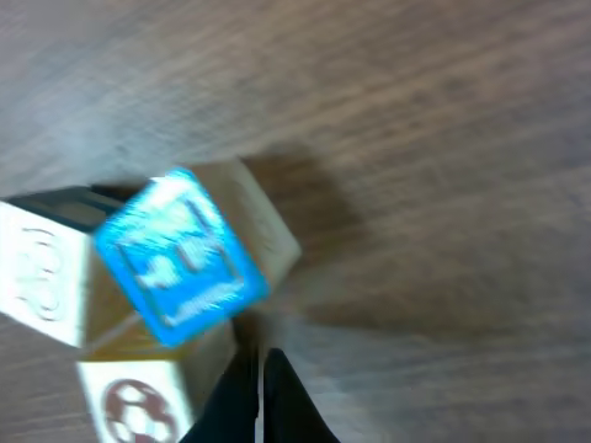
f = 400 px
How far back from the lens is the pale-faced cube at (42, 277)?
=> approximately 8.9 cm
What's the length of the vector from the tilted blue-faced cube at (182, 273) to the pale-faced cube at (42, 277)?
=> approximately 3.8 cm
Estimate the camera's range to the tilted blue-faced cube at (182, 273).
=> approximately 8.0 cm
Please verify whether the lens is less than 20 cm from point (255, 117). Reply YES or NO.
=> YES
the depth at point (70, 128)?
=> approximately 11.5 cm
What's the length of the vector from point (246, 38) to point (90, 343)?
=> approximately 8.6 cm
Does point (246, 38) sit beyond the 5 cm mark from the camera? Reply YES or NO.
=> YES
